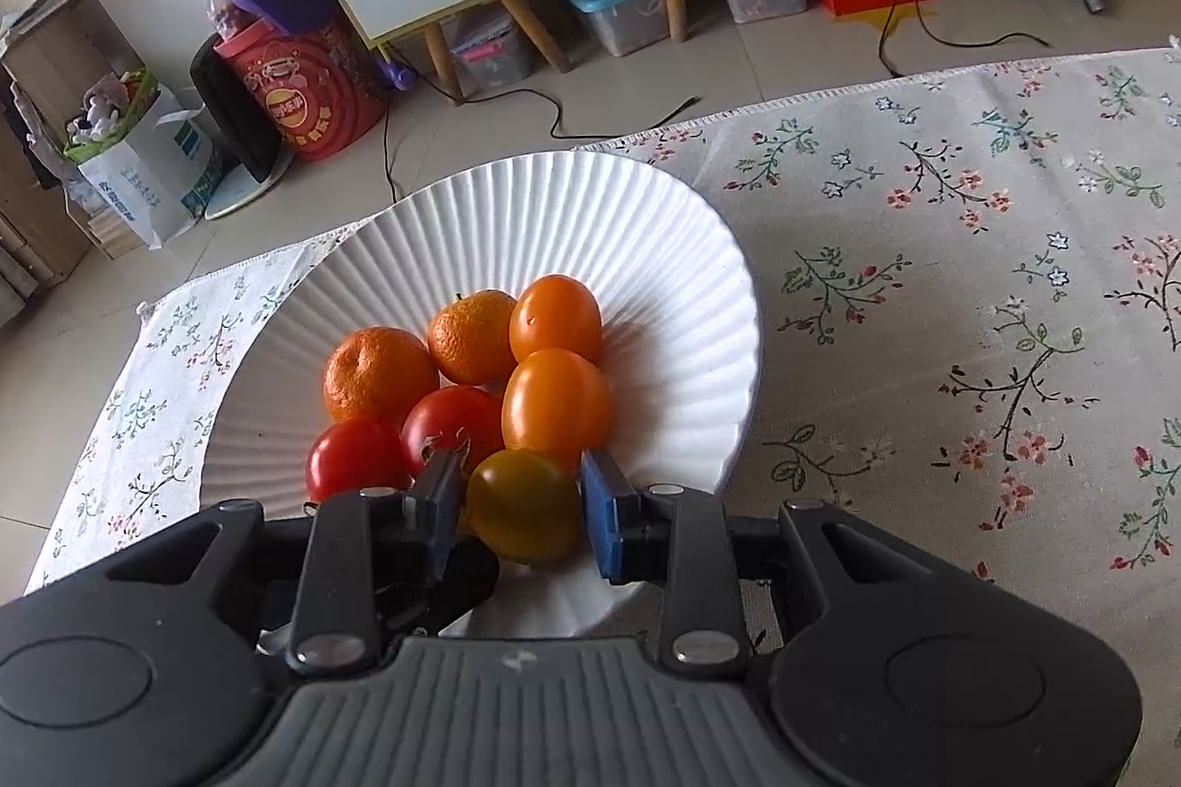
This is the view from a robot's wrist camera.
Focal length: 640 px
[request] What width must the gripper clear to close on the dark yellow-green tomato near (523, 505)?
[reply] ~30 mm.
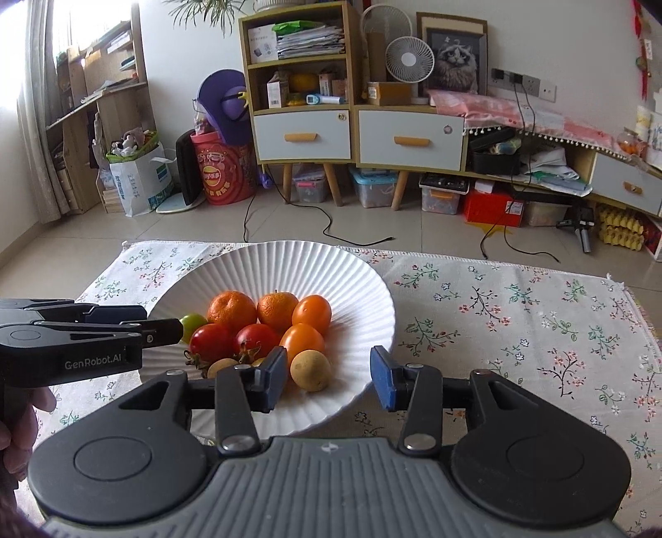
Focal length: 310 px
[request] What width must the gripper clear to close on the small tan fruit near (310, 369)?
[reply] ~25 mm.
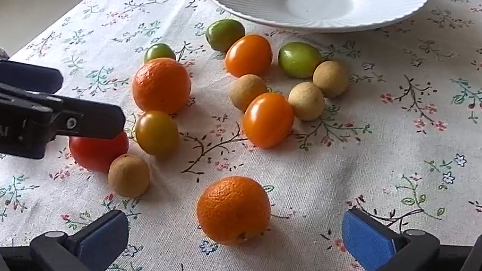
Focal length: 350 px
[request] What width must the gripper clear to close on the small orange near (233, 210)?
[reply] ~36 mm.
